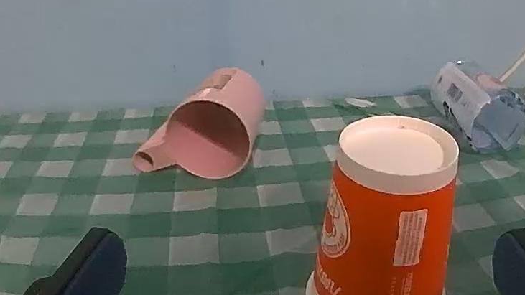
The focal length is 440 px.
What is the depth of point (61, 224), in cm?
30.2
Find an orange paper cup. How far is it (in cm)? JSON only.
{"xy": [386, 235], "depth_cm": 19.7}
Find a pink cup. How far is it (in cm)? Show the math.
Position in the image: (210, 135)
Endpoints: (177, 106), (244, 167)
Apparent size = √((244 − 177)² + (167 − 106)²) = 91 px
True size ≈ 7.9 cm
Distance from the camera = focal length × true size / apparent size = 440 × 7.9 / 91 = 38.2 cm
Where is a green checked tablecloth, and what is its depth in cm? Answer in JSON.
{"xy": [195, 250], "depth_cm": 29.2}
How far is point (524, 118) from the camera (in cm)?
40.2
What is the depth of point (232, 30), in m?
0.496
